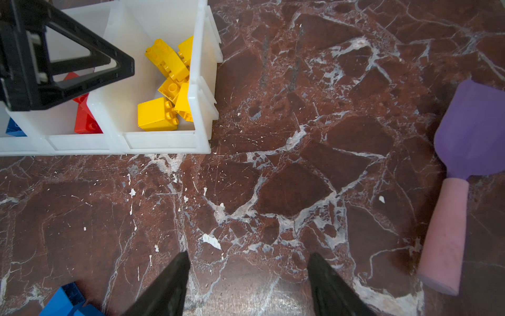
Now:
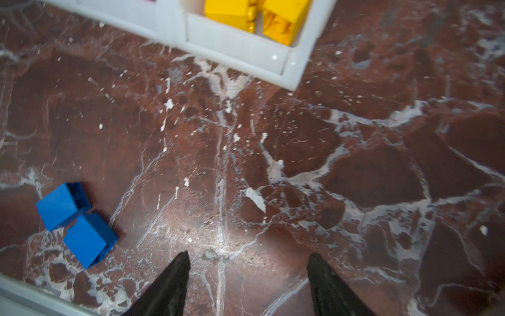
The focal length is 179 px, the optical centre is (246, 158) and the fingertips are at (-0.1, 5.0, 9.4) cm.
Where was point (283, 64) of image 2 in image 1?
[193, 141]
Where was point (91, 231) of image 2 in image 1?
out of view
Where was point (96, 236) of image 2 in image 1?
out of view
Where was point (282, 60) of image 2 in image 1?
[192, 139]
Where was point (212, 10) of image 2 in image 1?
[142, 124]
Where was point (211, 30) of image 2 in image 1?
[143, 137]
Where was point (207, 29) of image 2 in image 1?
[140, 137]
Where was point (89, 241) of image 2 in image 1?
out of view
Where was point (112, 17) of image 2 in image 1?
[79, 150]
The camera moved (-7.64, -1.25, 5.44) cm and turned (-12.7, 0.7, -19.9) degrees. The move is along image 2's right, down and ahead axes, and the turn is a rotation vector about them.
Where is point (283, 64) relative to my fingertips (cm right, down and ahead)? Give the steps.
Match in image 1: (193, 141)
Lens distortion: small
Without the rotation = (193, 141) rotated by (12.7, -0.7, 19.9) degrees = (204, 81)
Parallax in x = 204 - 283 = -79 px
Pixels from centre = 204 - 246 = -42 px
Depth = (focal length · move right - pixels from centre · move ahead) / parallax = (179 · (-7.64) - (-42) · 5.44) / (-79) = (-1367.56 - (-228.48)) / (-79) = -1139.08 / (-79) = 14.4 cm
Right of the camera ≈ 3.0 cm
Down from the camera ≈ -7.1 cm
Offset = (right, down, depth) - fingertips = (3.0, -7.1, 14.4) - (-0.1, 5.0, 9.4) = (3.1, -12.1, 5.0) cm
Between the fingers? no
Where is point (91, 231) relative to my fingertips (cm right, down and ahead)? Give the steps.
Match in image 1: out of view, so can't triangulate
Depth ≈ 17.7 cm
Right of the camera ≈ -15.3 cm
Down from the camera ≈ 6.8 cm
Offset = (right, down, depth) - fingertips = (-15.3, 6.8, 17.7) - (-0.1, 5.0, 9.4) = (-15.2, 1.8, 8.3) cm
Between the fingers? no
